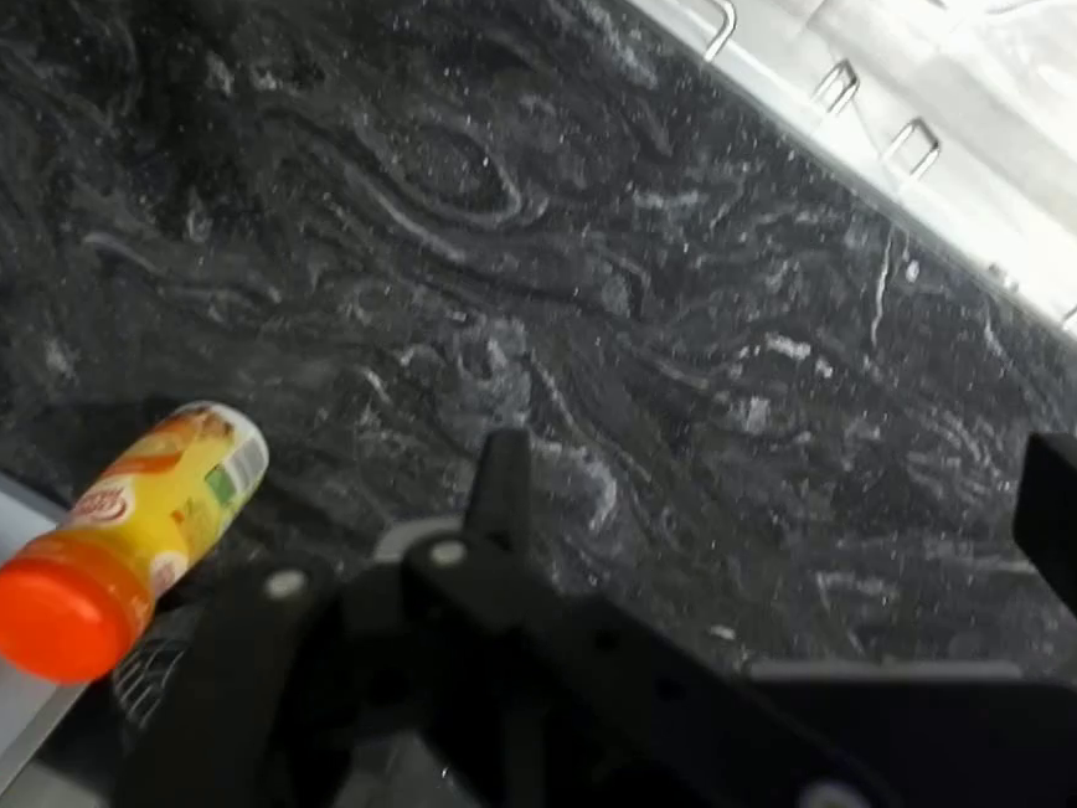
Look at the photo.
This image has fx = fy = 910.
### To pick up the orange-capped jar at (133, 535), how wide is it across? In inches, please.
2.5 inches

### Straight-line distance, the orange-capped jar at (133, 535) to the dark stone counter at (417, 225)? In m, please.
0.206 meters

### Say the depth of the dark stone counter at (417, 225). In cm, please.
47.0 centimeters

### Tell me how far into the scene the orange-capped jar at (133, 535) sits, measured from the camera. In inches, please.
17.5 inches

